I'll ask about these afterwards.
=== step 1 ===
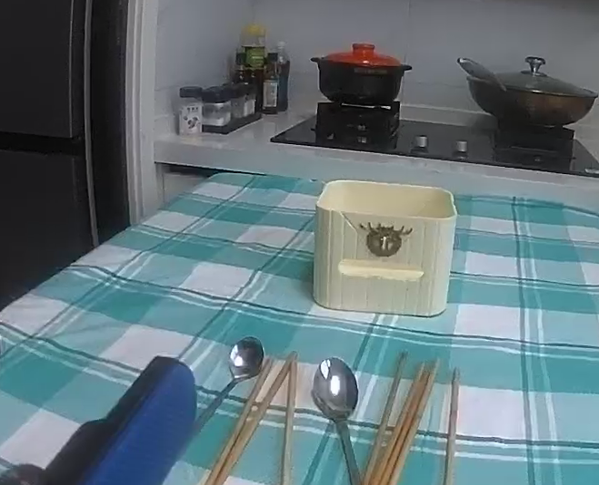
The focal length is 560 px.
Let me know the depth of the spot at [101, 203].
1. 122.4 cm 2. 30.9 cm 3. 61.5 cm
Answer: 1. 122.4 cm
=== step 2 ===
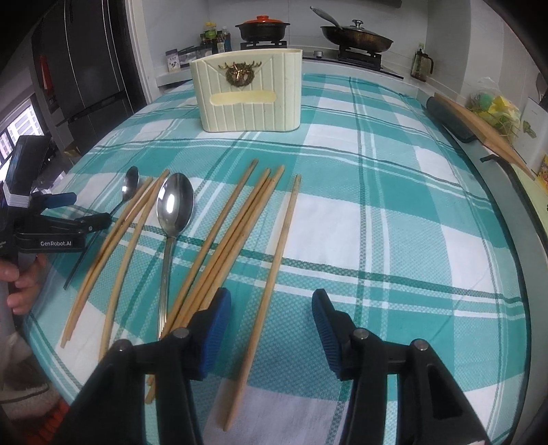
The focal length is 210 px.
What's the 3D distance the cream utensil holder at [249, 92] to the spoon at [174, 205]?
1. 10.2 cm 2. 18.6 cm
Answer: 2. 18.6 cm
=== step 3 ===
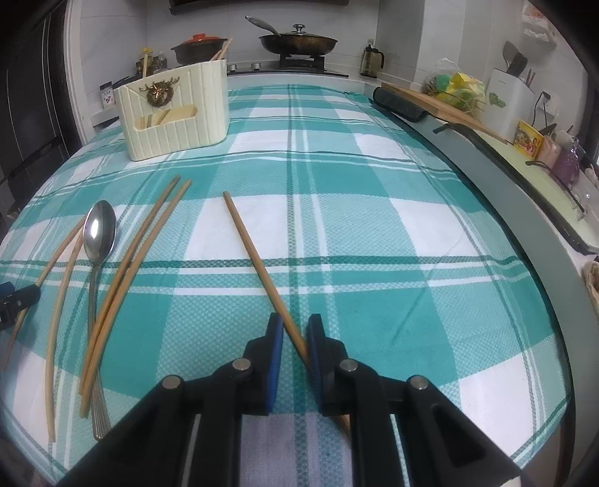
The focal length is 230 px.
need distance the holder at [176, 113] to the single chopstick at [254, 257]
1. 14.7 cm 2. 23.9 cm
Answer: 2. 23.9 cm
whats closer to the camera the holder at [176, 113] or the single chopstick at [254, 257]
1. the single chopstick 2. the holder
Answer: 1. the single chopstick
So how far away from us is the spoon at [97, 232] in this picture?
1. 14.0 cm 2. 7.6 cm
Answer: 1. 14.0 cm
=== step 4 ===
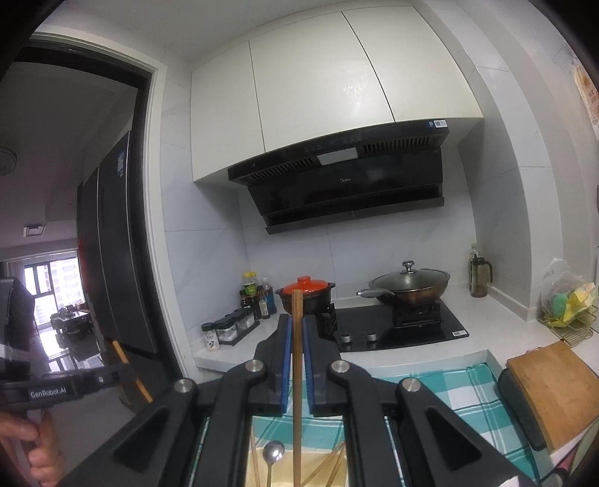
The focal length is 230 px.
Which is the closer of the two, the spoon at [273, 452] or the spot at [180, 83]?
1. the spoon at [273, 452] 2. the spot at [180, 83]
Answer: 1. the spoon at [273, 452]
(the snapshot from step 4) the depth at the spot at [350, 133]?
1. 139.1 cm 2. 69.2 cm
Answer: 2. 69.2 cm
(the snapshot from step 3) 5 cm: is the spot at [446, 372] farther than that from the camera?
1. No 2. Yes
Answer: 2. Yes
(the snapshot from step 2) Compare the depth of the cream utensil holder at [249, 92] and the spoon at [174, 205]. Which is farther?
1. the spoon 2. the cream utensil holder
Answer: 2. the cream utensil holder
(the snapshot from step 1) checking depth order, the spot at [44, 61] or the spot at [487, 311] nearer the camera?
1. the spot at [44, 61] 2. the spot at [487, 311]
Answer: 2. the spot at [487, 311]
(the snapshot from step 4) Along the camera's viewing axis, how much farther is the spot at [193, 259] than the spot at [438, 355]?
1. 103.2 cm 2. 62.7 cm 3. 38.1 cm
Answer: 3. 38.1 cm
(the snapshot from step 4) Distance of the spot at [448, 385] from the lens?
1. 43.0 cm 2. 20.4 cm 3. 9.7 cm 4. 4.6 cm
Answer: 1. 43.0 cm
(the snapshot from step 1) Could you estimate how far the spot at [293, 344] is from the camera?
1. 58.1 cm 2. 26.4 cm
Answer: 1. 58.1 cm
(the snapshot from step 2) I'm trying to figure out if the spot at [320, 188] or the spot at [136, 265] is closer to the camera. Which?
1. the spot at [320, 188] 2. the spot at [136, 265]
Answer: 2. the spot at [136, 265]
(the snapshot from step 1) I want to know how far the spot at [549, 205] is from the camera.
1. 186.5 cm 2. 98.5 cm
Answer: 2. 98.5 cm
